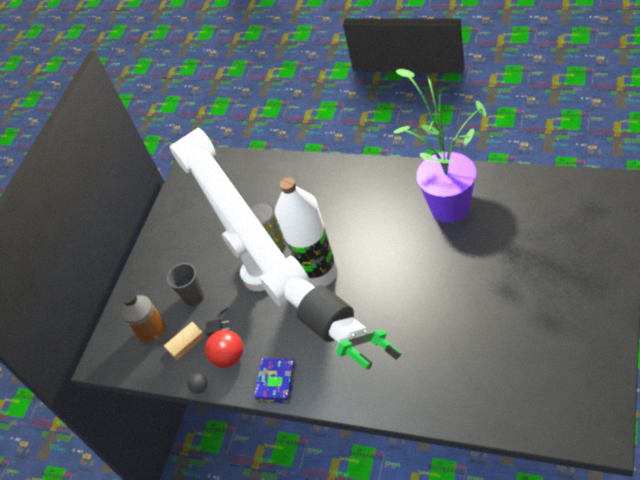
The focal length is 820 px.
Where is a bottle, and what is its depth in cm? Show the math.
Location: (143, 318)
Endpoints: (130, 325), (155, 309)
Size in pixels = √((155 - 130)² + (325 - 309)²) = 30 px
True size ≈ 6.3 cm
Distance = focal length × true size / size in pixels = 820 × 6.3 / 30 = 172.2 cm
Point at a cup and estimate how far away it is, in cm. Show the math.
Location: (186, 283)
Endpoints: (178, 265), (191, 305)
Size in pixels = √((191 - 178)² + (305 - 265)²) = 42 px
True size ≈ 9.6 cm
Distance = focal length × true size / size in pixels = 820 × 9.6 / 42 = 187.4 cm
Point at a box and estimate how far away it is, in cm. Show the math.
Location: (184, 341)
Endpoints: (170, 353), (198, 328)
Size in pixels = √((198 - 170)² + (353 - 328)²) = 38 px
True size ≈ 8.2 cm
Distance = focal length × true size / size in pixels = 820 × 8.2 / 38 = 176.9 cm
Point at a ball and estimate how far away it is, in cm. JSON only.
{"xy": [197, 383], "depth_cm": 170.4}
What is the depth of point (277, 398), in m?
1.66
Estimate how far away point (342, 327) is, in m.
1.38
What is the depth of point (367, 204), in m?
1.96
